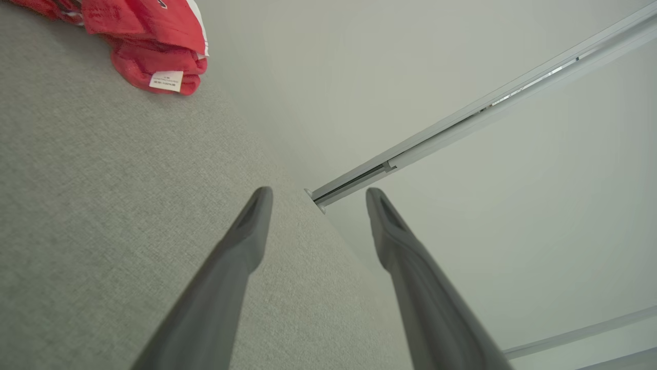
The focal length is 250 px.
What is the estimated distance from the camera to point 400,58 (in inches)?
23.52

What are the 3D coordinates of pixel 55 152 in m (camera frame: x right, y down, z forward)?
(-0.177, -0.017, 0.153)

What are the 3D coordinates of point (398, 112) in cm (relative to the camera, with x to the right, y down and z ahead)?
(18.3, -17.2, 65.6)

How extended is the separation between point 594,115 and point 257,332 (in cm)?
89.9

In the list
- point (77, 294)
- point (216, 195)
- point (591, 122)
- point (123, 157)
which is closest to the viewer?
point (77, 294)

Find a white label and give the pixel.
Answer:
(165, 81)

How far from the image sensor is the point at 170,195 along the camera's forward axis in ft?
0.688

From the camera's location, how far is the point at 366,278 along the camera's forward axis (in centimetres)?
50.6

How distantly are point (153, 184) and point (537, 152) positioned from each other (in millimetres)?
863

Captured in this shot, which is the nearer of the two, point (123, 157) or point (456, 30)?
point (123, 157)

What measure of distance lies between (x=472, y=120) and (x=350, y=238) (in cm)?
51.8

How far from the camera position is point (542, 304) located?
912 mm

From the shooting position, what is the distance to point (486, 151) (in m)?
0.691

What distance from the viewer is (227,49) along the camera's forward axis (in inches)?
24.30

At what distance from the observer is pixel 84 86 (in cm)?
19.1

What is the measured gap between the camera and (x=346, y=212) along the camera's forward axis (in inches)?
32.54

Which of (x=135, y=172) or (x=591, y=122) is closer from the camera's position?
(x=135, y=172)

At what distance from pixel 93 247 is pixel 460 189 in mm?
806
